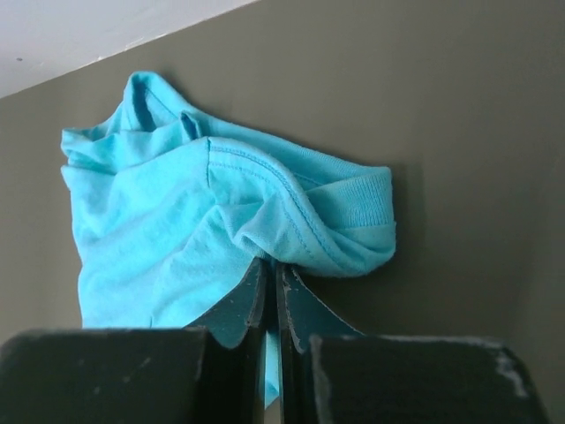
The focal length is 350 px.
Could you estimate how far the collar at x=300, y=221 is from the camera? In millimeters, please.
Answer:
129
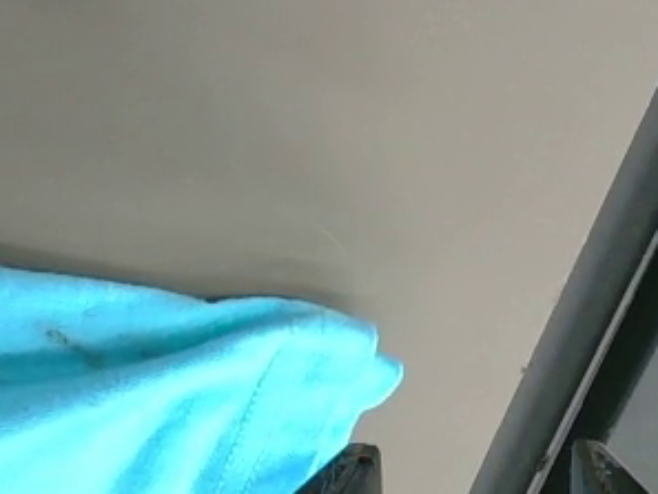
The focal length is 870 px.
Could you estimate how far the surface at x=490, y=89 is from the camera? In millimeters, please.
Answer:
191
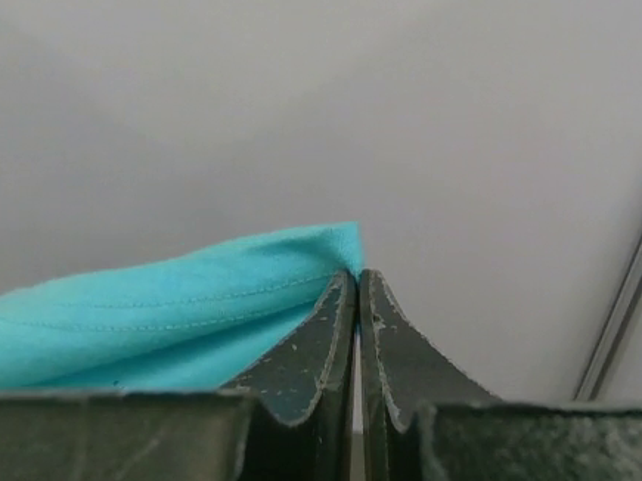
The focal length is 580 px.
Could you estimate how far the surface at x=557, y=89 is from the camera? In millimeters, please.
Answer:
599
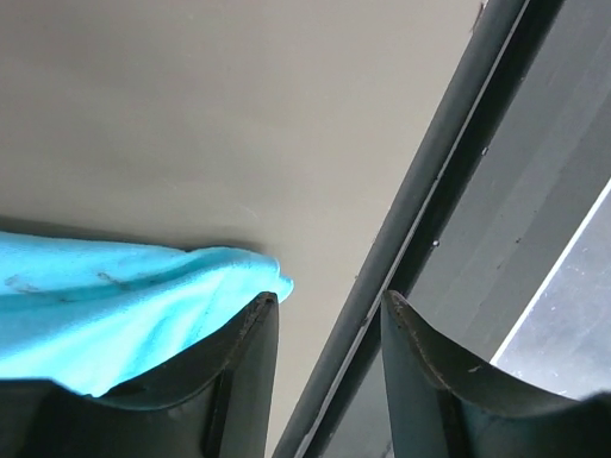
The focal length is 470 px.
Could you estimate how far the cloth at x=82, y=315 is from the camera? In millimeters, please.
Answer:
164
